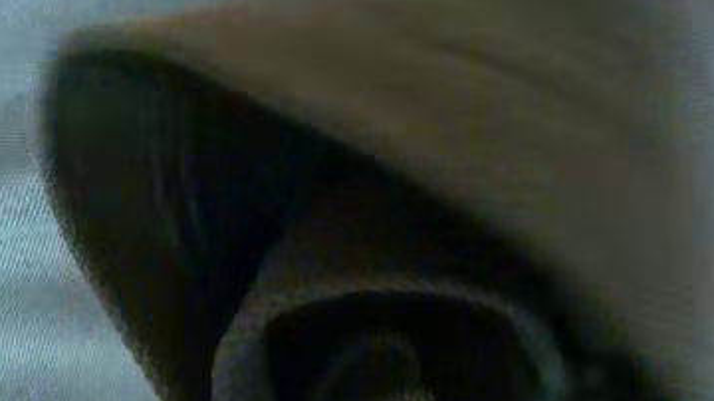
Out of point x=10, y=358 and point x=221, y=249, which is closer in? point x=221, y=249
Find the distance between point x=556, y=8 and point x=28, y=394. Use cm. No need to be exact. 13
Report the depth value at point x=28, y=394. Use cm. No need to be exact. 14
